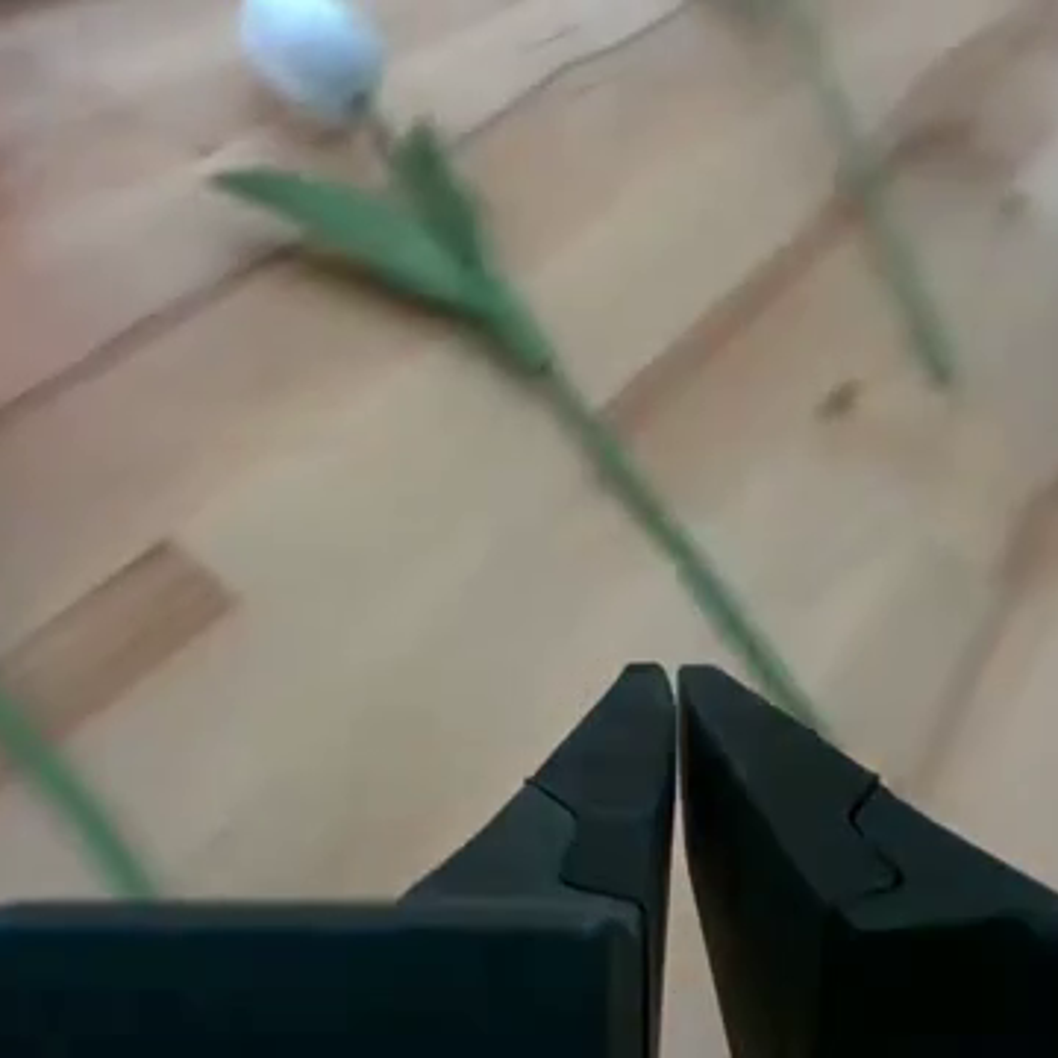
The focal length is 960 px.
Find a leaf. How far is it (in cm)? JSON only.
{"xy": [351, 221], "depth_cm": 25.1}
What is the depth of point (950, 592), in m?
0.254
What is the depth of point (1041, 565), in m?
0.268
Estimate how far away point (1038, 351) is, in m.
0.318
